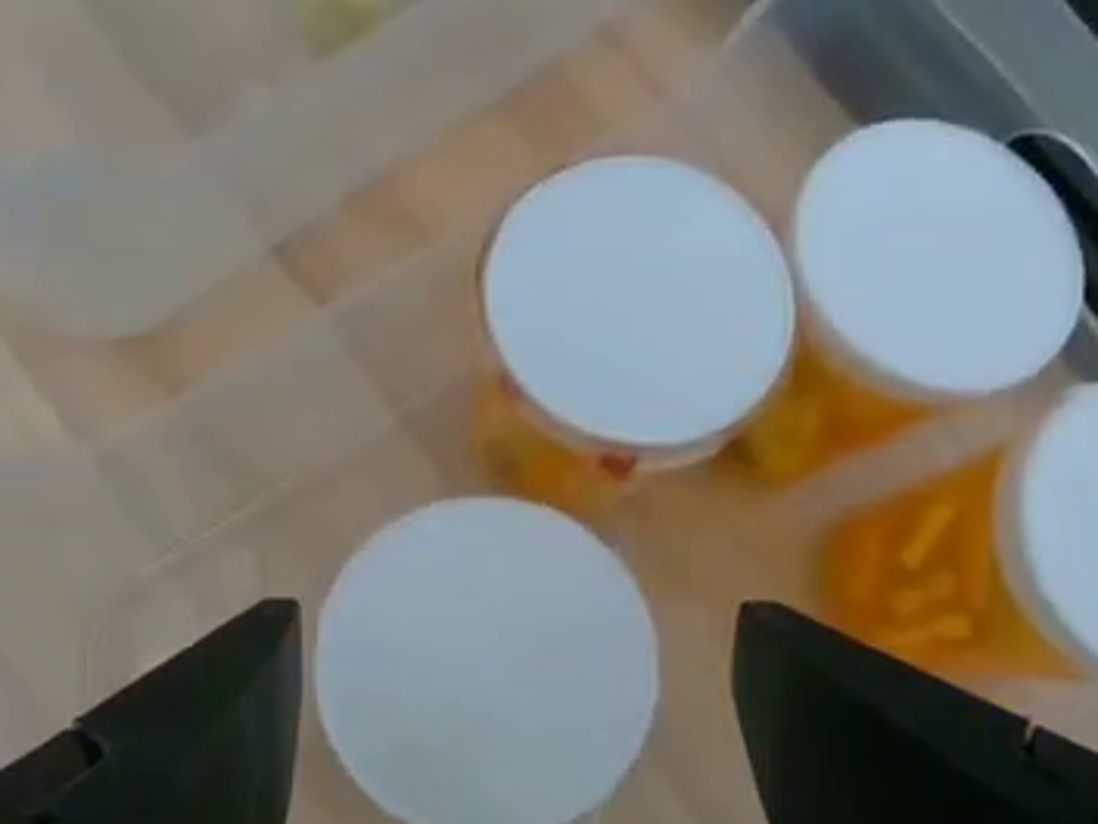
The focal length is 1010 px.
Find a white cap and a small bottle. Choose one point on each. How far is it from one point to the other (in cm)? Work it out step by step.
White cap: at (486, 632), depth ≈ 13.1 cm
Small bottle: at (934, 237), depth ≈ 14.9 cm
Gap in the image plane ≈ 8.8 cm
Depth gap = 14.9 - 13.1 = 1.8 cm
Distance = sqrt(gap in the image plane^2 + depth gap^2) = sqrt(8.8^2 + 1.8^2) = 9.0 cm
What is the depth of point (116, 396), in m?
0.208
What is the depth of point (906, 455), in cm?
21.5
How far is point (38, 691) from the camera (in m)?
0.193
